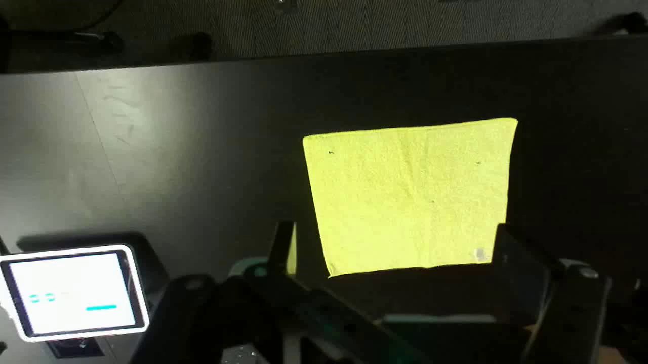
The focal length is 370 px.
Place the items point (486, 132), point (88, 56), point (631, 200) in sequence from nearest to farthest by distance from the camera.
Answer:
point (486, 132) < point (631, 200) < point (88, 56)

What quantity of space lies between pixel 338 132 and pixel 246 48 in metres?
0.876

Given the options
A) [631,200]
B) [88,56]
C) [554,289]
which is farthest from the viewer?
[88,56]

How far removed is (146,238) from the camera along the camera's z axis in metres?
0.742

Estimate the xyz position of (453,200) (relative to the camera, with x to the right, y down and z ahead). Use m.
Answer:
(0.239, 0.032, 0.696)

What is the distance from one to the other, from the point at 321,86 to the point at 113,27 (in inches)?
43.29

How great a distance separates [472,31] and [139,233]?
1240mm

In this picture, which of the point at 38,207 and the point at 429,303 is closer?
the point at 38,207

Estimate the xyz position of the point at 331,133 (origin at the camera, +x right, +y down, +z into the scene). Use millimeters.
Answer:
(10, -87, 634)

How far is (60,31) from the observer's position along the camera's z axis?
3.904 feet

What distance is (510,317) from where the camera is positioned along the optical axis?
2.786ft

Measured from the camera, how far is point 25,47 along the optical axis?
3.780ft

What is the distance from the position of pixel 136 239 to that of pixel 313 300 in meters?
0.756

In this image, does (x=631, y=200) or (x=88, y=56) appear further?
(x=88, y=56)

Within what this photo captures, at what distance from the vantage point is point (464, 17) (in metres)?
1.298

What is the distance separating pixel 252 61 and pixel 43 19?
1.191 m

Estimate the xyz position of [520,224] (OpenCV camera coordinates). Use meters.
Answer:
(0.379, 0.079, 0.727)

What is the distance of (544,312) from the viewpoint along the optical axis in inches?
3.58

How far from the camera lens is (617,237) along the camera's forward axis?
2.443ft

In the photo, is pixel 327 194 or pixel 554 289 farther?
pixel 327 194

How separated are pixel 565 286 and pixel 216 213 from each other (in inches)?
26.42

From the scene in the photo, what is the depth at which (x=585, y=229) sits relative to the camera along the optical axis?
73.4 centimetres

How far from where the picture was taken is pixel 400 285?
0.804m
